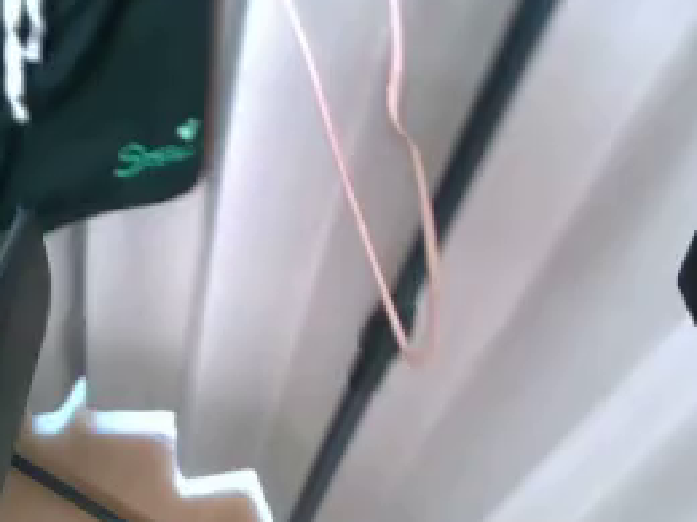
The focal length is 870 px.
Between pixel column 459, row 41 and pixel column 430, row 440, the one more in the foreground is pixel column 459, row 41.
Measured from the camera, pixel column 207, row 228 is 38.2 inches away.
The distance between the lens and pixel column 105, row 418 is 54.1 inches.
